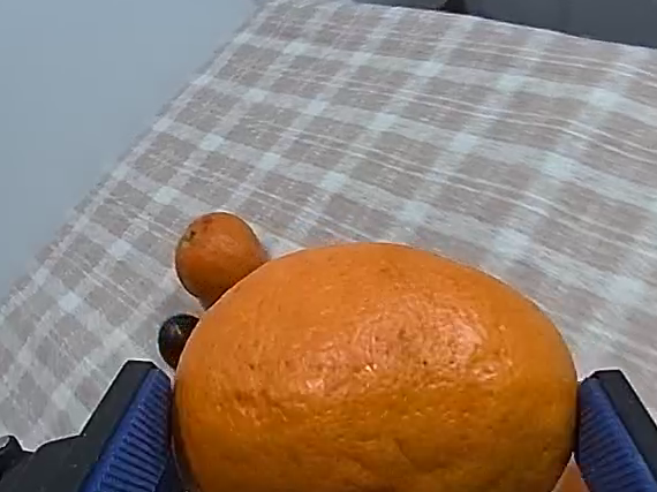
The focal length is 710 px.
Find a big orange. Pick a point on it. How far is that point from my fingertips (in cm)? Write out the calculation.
Where the fingertips would meet: at (371, 392), depth ≈ 12.9 cm
Big orange: at (362, 385), depth ≈ 9.8 cm
Ahead = object depth − fingertip depth = 9.8 − 12.9 = -3.1 cm
Right of the fingertips ≈ -0.2 cm
Down from the fingertips ≈ -1.0 cm
Distance = √(ahead² + right² + down²) = √((-3.1)² + (-0.2)² + (-1.0)²) = 3.3 cm
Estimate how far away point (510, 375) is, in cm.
10.2
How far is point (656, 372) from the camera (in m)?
0.204
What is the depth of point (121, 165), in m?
0.413
